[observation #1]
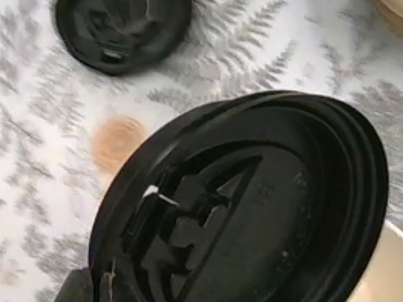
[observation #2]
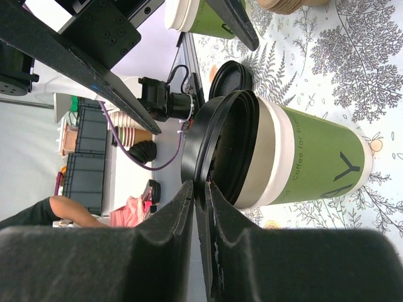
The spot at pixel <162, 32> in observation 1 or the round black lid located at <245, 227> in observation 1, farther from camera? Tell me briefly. It would be the spot at pixel <162, 32> in observation 1.
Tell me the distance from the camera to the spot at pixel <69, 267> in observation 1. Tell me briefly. Roughly 0.386 meters from the viewpoint.
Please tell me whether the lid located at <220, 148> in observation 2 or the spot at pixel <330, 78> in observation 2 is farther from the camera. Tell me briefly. It's the spot at pixel <330, 78> in observation 2.
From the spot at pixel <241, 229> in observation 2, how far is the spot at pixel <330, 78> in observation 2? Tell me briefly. It comes to 0.232 meters.
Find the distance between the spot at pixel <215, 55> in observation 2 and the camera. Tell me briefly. Estimated at 0.529 meters.
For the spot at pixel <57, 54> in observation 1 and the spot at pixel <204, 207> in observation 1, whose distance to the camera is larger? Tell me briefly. That's the spot at pixel <57, 54> in observation 1.
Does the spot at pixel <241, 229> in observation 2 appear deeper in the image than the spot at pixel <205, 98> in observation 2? no
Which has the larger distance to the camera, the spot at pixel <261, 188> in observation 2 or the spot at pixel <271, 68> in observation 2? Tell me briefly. Looks like the spot at pixel <271, 68> in observation 2.
